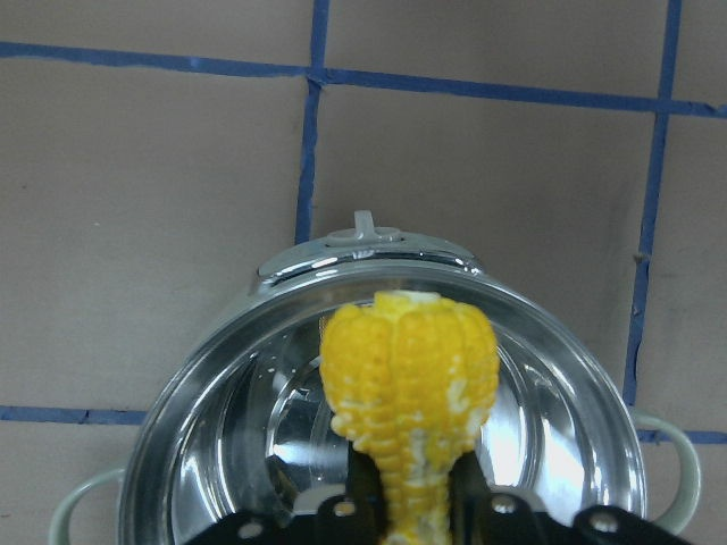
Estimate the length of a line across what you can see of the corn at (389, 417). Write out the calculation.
Real size ≈ 3.9 cm
Opposite edges: (333, 417), (486, 417)
Apparent size = 486 − 333 = 153 px
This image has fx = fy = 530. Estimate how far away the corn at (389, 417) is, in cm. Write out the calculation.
Depth = focal length × real size ÷ apparent size = 530 × 3.9 ÷ 153 = 13.5 cm
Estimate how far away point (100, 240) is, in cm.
34.5
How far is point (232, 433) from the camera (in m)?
0.282
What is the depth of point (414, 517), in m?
0.129
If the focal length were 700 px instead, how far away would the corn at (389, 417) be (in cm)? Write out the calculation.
Depth = focal length × real size ÷ apparent size = 700 × 3.9 ÷ 153 = 17.8 cm
